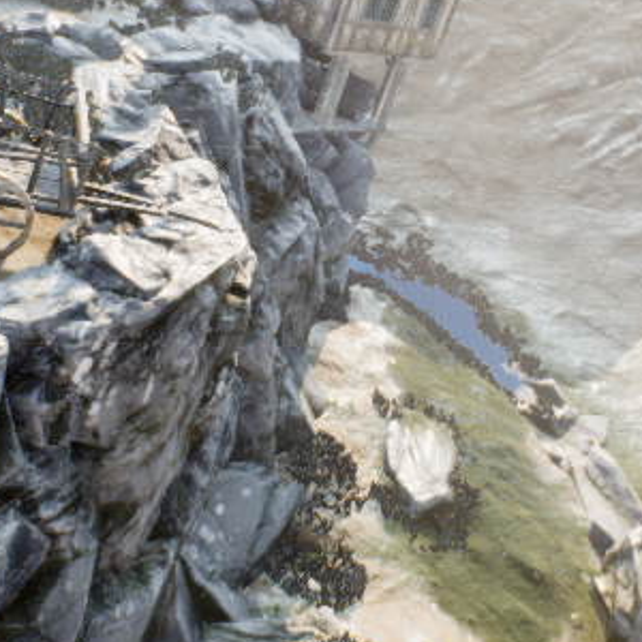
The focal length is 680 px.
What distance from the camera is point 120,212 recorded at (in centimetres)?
875

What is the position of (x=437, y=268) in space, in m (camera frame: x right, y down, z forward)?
(5.54, -2.65, 32.26)

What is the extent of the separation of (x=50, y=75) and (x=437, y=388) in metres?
16.0

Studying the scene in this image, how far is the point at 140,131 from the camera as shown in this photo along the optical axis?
11188 mm

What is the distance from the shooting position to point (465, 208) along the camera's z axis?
3717 cm

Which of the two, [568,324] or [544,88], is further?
[544,88]

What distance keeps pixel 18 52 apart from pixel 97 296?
6.87m

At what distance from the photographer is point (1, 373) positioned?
6.67 metres

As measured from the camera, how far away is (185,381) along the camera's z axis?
28.4 feet

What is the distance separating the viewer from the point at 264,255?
16164mm

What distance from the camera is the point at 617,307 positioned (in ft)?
107

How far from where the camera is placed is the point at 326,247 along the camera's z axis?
21.4 meters

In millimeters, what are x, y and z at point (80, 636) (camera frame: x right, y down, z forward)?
(-2935, 3741, 9448)

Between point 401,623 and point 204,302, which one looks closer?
point 204,302

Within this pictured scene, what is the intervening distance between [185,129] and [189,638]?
831 centimetres

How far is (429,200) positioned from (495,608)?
24.2 meters

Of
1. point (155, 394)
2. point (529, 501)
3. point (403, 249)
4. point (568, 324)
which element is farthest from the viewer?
point (403, 249)

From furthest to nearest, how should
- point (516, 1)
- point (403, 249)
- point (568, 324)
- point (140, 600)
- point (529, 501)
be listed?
point (516, 1)
point (403, 249)
point (568, 324)
point (529, 501)
point (140, 600)

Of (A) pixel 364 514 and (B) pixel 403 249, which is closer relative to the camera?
(A) pixel 364 514

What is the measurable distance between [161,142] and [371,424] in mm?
11263

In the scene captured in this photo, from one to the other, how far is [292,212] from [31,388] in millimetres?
11706

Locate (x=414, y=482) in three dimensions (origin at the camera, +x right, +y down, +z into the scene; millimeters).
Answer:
(2394, 3900, 18345)

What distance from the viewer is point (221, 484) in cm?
1391
